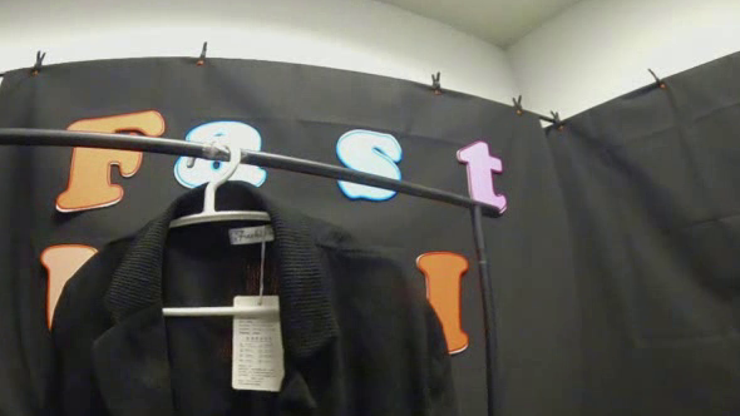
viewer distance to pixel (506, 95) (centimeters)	270
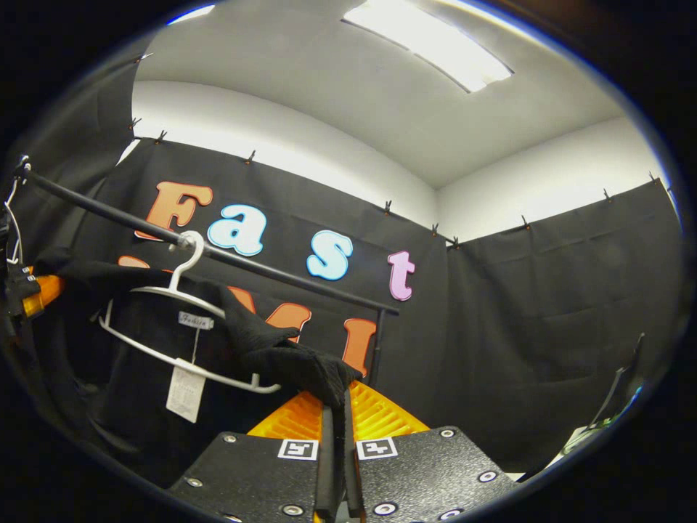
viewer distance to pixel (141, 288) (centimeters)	23
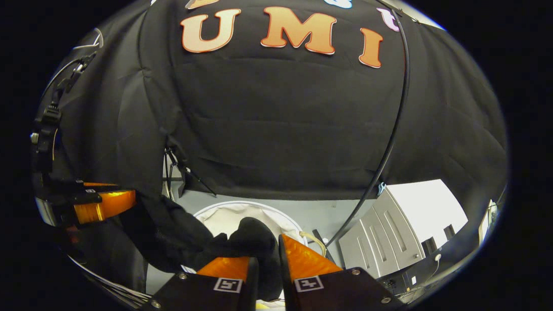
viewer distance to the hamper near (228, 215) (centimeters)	54
